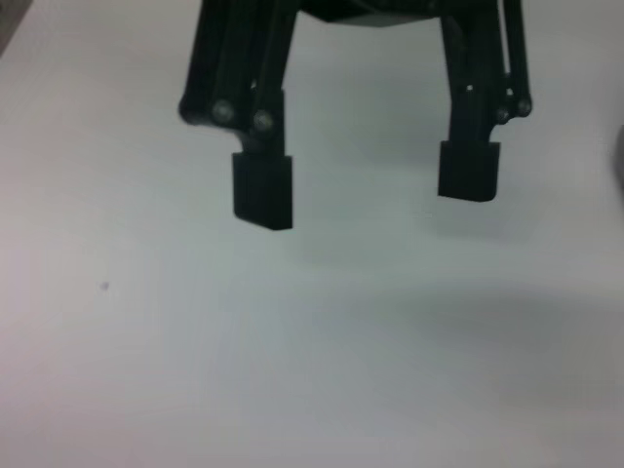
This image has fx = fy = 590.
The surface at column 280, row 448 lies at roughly 21 centimetres from the camera.
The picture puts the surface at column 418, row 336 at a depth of 24 centimetres.
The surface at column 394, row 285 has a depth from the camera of 26 centimetres.
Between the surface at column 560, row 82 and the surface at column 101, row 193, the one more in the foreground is the surface at column 101, row 193.
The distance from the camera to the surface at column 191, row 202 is 28 centimetres.
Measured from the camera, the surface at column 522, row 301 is 25 centimetres away.
